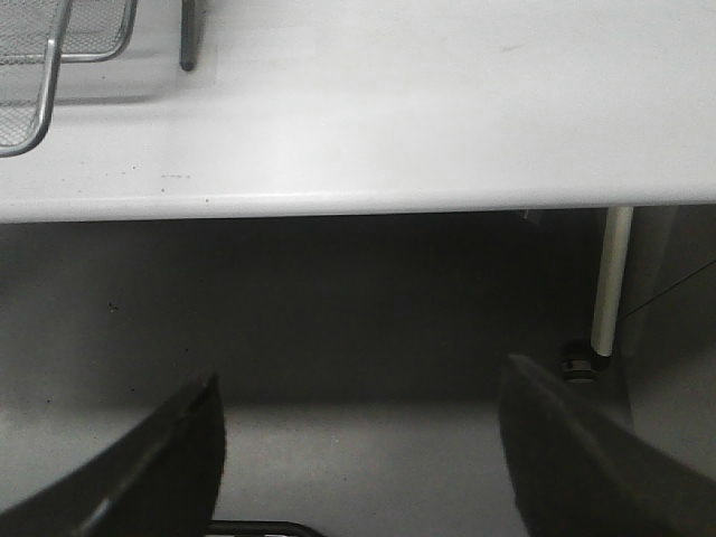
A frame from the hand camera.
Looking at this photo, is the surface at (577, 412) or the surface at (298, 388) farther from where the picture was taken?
The surface at (298, 388)
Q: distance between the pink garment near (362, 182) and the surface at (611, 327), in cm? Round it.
Not found
